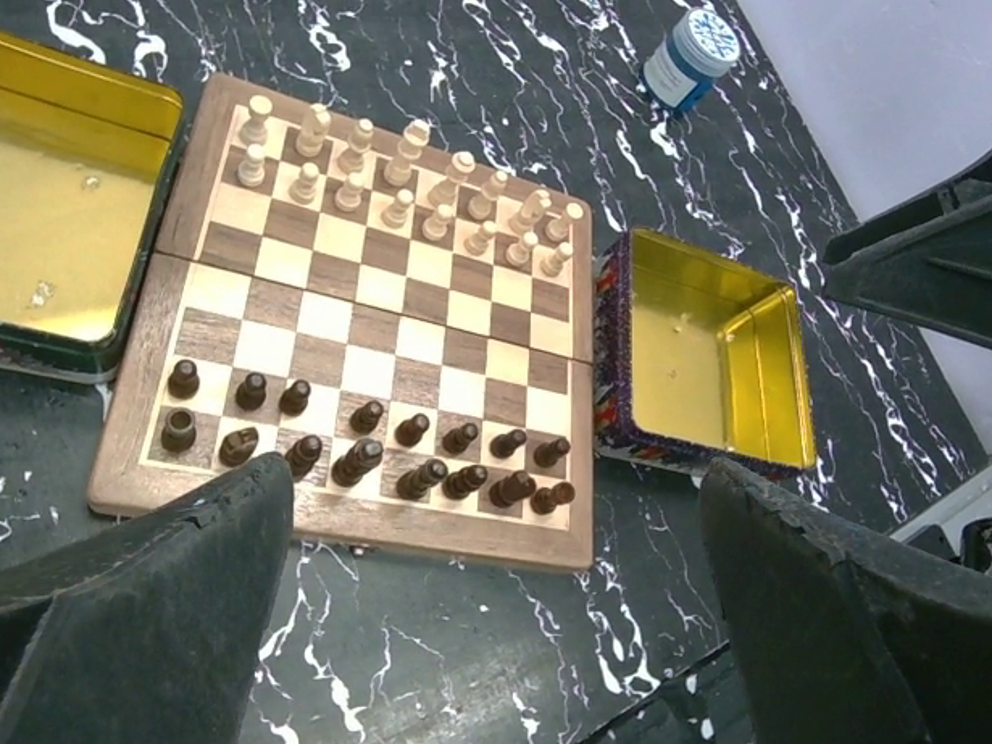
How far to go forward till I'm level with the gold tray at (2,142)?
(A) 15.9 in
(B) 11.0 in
B
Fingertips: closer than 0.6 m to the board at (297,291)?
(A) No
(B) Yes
B
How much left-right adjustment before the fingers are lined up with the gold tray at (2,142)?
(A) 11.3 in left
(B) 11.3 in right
A
